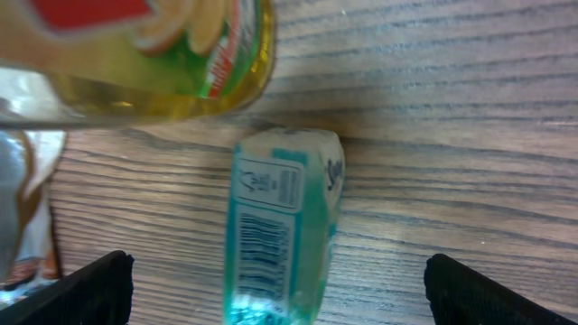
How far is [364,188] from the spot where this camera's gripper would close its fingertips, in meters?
0.048

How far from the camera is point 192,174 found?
0.135 m

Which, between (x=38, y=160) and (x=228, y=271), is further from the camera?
(x=38, y=160)

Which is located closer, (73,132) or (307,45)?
(307,45)

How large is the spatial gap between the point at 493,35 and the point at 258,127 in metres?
0.093

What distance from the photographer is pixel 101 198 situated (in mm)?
147

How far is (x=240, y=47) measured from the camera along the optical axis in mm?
87

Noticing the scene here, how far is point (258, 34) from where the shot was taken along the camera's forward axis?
10.1cm

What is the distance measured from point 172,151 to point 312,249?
87 mm

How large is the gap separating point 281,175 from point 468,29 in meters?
0.090

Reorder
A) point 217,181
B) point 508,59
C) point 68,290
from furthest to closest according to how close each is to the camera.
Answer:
point 217,181 > point 508,59 > point 68,290

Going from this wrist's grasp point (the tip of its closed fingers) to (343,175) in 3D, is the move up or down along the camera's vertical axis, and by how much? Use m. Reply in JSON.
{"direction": "up", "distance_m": 0.029}

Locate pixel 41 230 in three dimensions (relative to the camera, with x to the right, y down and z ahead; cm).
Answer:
(-12.5, 3.5, 14.7)

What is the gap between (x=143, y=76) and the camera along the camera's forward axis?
0.053 m

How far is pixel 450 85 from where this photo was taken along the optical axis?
108 mm

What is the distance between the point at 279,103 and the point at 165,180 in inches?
2.58

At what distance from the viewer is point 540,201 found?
0.359 feet

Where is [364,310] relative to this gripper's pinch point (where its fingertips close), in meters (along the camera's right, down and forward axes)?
(0.035, 0.032, 0.035)

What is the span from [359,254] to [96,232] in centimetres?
13.3

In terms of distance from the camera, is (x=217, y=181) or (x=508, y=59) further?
(x=217, y=181)

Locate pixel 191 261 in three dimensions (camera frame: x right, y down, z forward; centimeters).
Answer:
(-4.7, 4.9, 14.3)

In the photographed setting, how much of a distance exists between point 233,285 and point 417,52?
0.102m

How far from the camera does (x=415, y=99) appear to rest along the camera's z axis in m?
0.112

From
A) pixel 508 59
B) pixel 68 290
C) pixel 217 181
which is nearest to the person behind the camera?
pixel 68 290

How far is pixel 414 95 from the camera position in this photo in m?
0.111

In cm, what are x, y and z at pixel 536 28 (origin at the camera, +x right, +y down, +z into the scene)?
(8.6, -4.6, 10.1)

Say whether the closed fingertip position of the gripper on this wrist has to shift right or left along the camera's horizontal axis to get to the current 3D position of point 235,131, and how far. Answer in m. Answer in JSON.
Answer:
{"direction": "left", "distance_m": 0.022}
